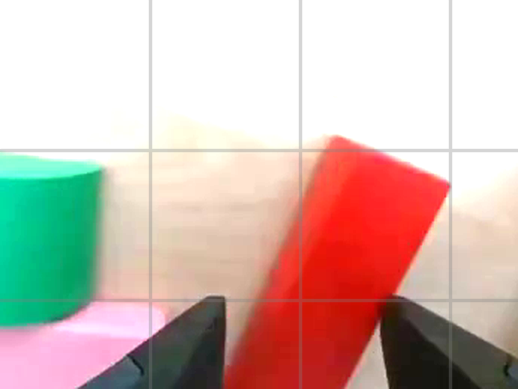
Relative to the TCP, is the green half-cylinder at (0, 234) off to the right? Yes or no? no
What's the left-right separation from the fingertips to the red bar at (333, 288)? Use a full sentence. For the fingers to line up with the red bar at (333, 288), the hand should shift 6 millimeters to the right.
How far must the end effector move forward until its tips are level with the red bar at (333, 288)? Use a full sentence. In the pointing direction, the distance still to close between the jaws and the red bar at (333, 288) is 5 millimeters.
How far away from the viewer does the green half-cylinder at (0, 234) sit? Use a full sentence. The camera depth at the green half-cylinder at (0, 234) is 96 millimeters.
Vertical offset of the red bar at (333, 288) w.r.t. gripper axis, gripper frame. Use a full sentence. The vertical component of the red bar at (333, 288)'s offset from the gripper axis, in the wrist image, is 4 millimeters up.
